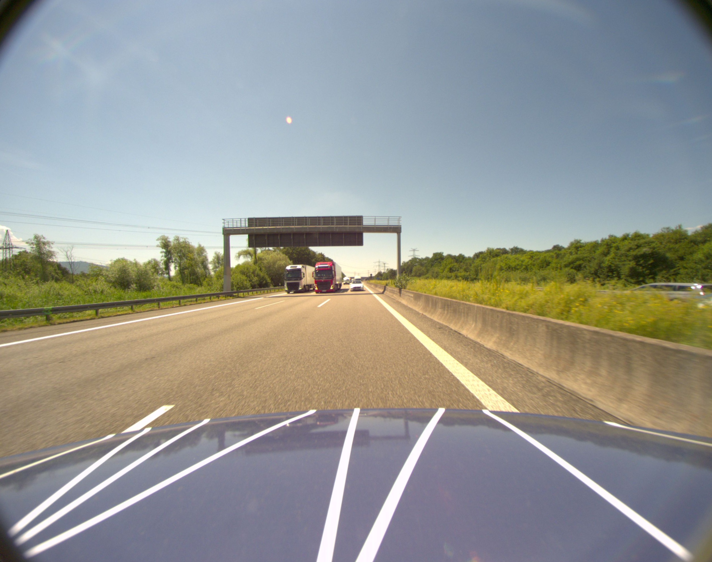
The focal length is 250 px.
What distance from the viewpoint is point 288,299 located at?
77.0 feet

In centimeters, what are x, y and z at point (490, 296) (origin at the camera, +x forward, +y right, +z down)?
(803, 426, 41)

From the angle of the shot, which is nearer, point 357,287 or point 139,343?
point 139,343

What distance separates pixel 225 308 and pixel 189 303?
6622 millimetres

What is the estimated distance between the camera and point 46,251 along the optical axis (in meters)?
42.6

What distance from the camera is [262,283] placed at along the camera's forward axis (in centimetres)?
4601

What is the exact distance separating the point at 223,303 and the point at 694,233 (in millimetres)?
99062

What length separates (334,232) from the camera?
28217mm

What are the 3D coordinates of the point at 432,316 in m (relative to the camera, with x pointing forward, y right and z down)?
(9.28, 2.77, 1.22)

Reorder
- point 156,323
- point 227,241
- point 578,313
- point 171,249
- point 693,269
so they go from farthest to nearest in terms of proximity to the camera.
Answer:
point 171,249 > point 693,269 > point 227,241 > point 156,323 > point 578,313

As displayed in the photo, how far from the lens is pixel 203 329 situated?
30.3ft

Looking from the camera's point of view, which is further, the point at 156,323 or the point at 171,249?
the point at 171,249

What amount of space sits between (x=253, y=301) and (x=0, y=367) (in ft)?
54.6

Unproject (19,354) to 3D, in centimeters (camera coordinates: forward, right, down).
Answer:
(661, -893, 186)

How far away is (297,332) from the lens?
8126mm

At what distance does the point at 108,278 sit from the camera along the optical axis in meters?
32.1

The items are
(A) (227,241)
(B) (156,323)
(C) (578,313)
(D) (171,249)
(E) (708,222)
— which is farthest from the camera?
(E) (708,222)

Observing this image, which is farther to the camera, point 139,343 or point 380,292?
point 380,292

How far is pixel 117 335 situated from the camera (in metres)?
8.58

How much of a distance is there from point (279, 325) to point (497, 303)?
741 centimetres

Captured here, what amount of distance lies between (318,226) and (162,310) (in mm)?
16511

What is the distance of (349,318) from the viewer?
10.6m

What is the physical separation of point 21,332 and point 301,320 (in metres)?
10.6
